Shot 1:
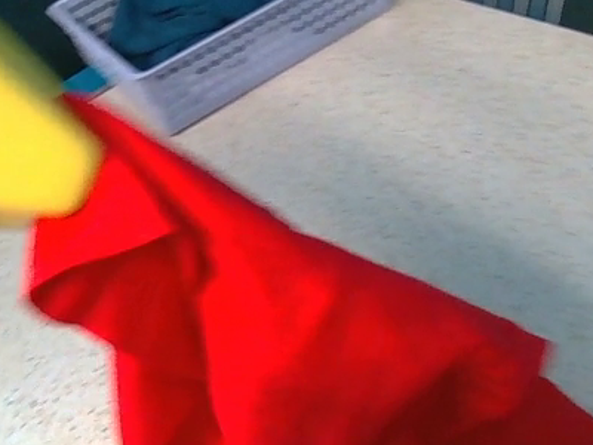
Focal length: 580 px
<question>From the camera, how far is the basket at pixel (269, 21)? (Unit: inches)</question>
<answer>23.9</answer>
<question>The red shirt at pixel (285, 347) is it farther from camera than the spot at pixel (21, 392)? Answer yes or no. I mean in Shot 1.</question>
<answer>no</answer>
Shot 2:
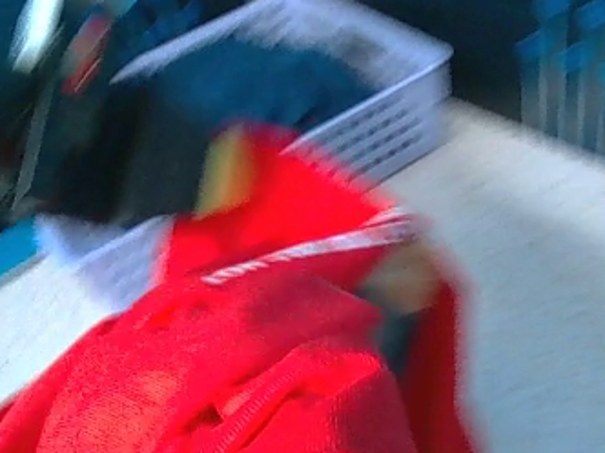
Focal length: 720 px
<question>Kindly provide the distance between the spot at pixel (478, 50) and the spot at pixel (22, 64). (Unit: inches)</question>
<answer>17.1</answer>
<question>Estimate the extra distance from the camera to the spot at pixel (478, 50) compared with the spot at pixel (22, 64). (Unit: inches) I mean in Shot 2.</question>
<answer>13.5</answer>
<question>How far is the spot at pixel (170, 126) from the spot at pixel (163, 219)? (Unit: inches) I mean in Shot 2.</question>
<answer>1.4</answer>
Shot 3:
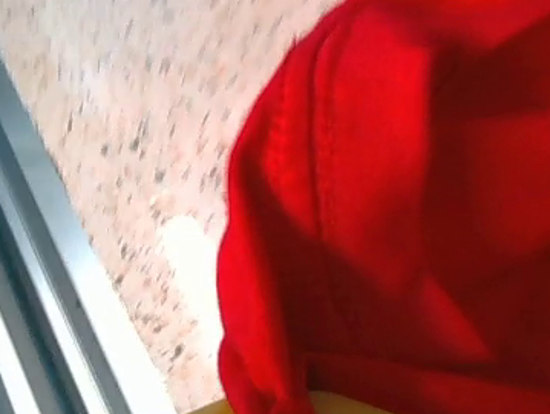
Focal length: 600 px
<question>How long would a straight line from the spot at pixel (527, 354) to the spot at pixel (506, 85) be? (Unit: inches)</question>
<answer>2.4</answer>
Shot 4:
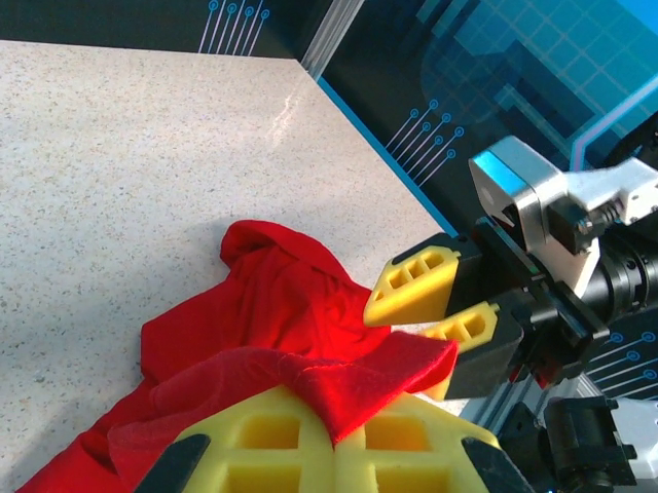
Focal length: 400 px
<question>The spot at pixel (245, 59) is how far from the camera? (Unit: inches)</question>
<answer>29.8</answer>
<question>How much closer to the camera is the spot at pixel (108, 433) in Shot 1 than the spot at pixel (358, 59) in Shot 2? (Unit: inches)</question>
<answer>11.6</answer>
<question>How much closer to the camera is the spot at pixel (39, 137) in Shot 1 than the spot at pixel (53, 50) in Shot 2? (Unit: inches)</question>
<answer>6.2</answer>
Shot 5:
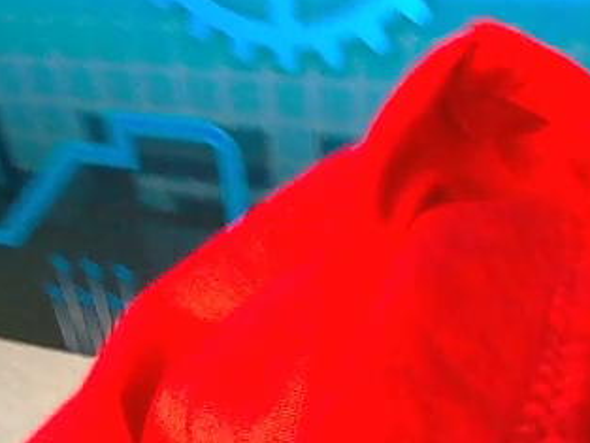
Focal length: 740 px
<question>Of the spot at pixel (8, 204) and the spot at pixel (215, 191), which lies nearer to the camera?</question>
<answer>spot at pixel (215, 191)</answer>
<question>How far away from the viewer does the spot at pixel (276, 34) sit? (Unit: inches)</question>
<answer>22.0</answer>
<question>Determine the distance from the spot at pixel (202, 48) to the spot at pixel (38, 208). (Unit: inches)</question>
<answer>10.4</answer>
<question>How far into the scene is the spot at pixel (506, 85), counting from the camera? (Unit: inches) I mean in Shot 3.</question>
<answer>5.4</answer>
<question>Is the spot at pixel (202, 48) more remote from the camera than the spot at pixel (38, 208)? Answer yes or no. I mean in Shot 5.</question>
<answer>no</answer>
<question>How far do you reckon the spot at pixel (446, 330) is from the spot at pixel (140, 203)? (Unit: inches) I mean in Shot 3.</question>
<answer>4.8</answer>
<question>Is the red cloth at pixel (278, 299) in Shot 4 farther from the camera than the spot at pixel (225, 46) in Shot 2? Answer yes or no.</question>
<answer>no</answer>
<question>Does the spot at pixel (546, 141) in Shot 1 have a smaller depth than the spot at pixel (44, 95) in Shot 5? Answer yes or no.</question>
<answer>yes</answer>
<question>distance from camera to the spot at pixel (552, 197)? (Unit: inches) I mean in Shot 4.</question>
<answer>6.4</answer>
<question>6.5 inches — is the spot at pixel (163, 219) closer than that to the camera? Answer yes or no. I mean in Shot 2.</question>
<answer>no</answer>
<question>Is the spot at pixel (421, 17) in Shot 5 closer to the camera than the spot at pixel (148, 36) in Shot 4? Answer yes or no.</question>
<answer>yes</answer>
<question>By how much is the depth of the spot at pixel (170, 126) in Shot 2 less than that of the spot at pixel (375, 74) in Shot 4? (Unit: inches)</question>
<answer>21.0</answer>
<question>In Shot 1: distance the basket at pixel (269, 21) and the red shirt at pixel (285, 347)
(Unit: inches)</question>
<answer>21.0</answer>
